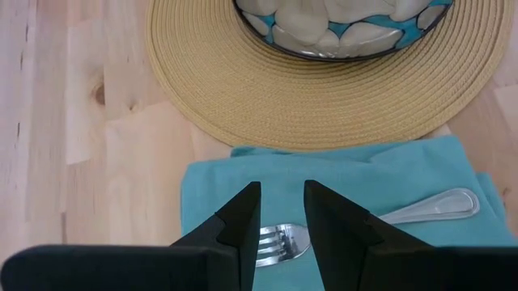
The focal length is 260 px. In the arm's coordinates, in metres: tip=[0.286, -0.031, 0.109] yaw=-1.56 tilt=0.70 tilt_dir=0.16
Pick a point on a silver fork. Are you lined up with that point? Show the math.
Silver fork: pixel (278, 242)
Going straight down, the gripper lands at: (291, 216)
Gap right in the picture ≈ -0.010 m
Gap up in the picture ≈ -0.018 m
Picture right, in the arm's axes = (cos(yaw), sin(yaw)) = (cos(-1.56), sin(-1.56)) = (0.011, -1.000)
Picture up, in the arm's axes = (-sin(yaw), cos(yaw)) = (1.000, 0.011)
Move = gap right × picture right + gap up × picture up = -0.010 × (0.011, -1.000) + (-0.018) × (1.000, 0.011) = (-0.018, 0.010) m
Goal = tip + move = (0.286, -0.031) + (-0.018, 0.010) = (0.268, -0.021) m
Distance to move = √((-0.018)² + 0.010²) = 0.021 m
Lined up (within 0.02 m)? 0.021 ≥ 0.02, so no
